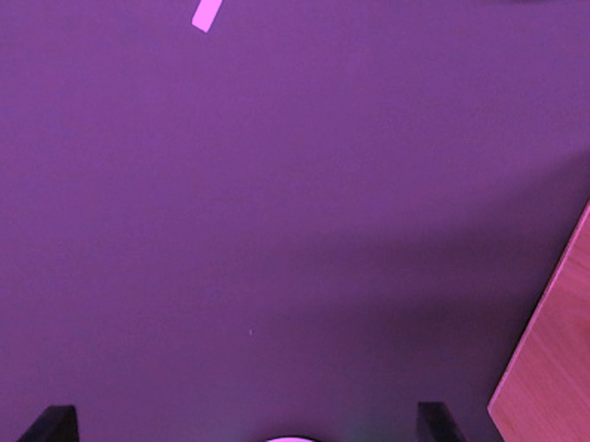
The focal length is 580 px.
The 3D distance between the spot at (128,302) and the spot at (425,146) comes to 14.8 inches.
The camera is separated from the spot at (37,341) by 26.6 inches.
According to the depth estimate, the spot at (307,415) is 28.0 inches from the camera.
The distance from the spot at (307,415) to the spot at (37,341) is 13.2 inches.
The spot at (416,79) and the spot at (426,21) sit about 2.2 inches from each other.
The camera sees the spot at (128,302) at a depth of 26.1 inches.
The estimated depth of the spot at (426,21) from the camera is 22.8 inches.
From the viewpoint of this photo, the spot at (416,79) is 23.4 inches away.
